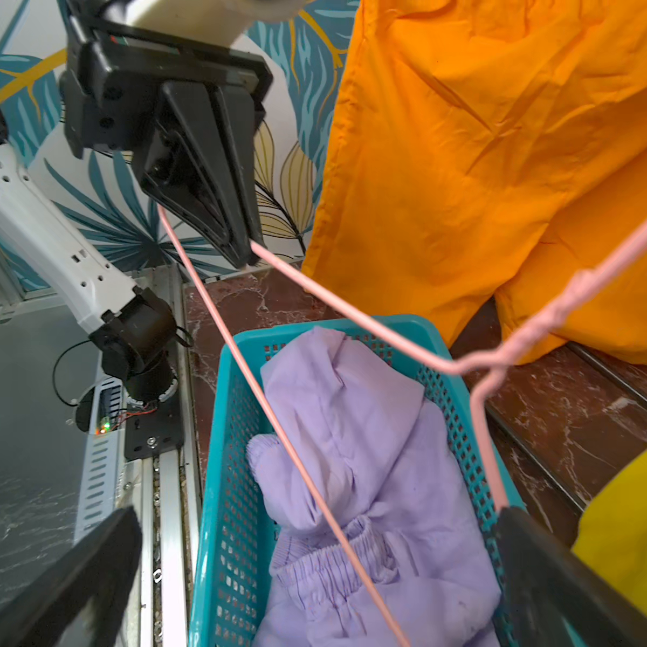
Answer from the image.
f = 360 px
The forward distance from the fingertips along the tool axis to the teal basket at (239,529) is 15.6 cm.
Seen from the hand camera, aiming at the teal basket at (239,529) calls for a shift down.
Laterally, the teal basket at (239,529) lies away from the gripper tips by 7.2 cm to the left.
